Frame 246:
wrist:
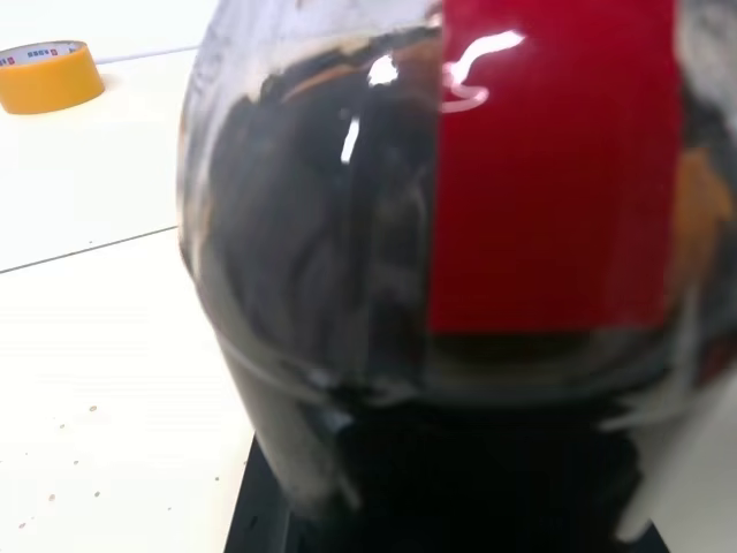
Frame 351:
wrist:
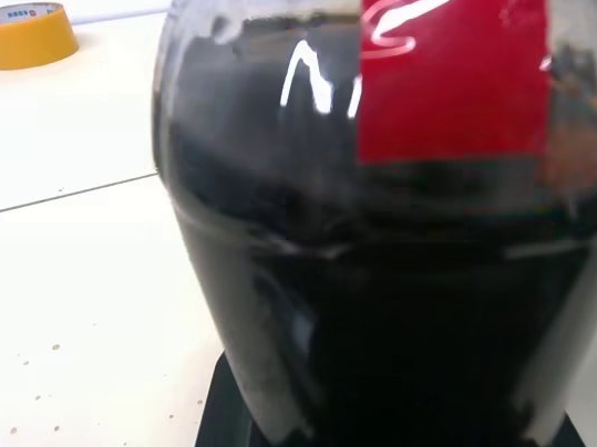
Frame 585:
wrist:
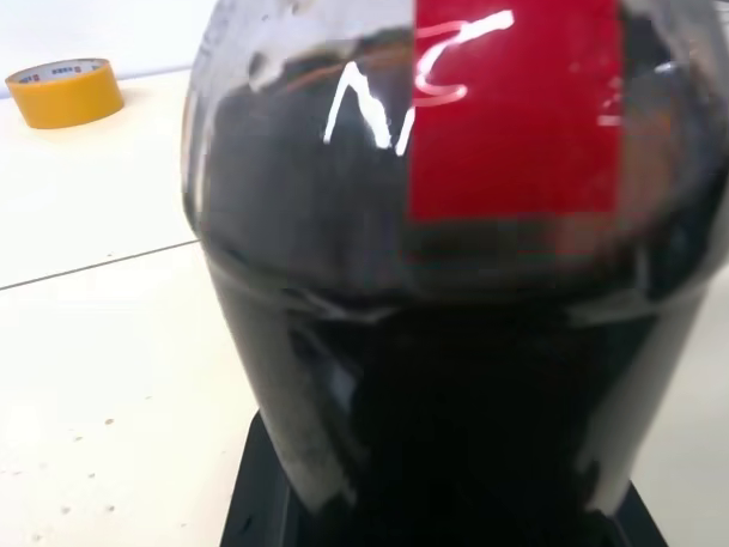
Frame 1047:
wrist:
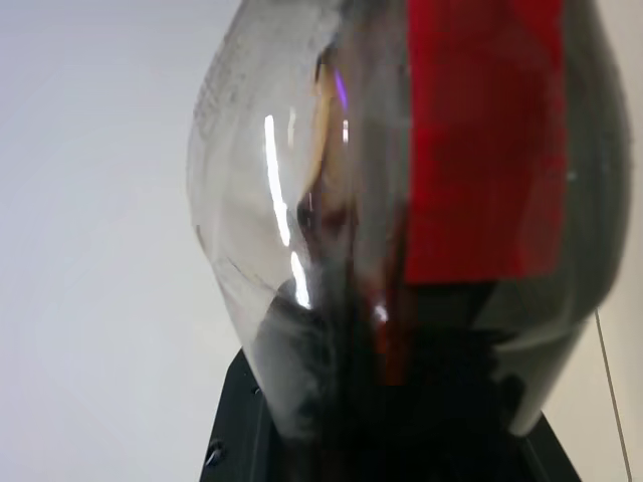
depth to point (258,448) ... 7 centimeters
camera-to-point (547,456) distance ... 7 centimeters
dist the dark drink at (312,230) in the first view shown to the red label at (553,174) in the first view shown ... 5 centimeters
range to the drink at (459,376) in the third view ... 10 centimeters
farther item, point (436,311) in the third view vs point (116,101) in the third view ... Point (116,101) in the third view
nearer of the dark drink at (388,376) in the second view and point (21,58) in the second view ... The dark drink at (388,376) in the second view
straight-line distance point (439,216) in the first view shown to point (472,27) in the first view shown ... 5 centimeters
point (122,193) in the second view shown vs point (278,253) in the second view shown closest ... Point (278,253) in the second view shown
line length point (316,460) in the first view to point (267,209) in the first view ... 7 centimeters
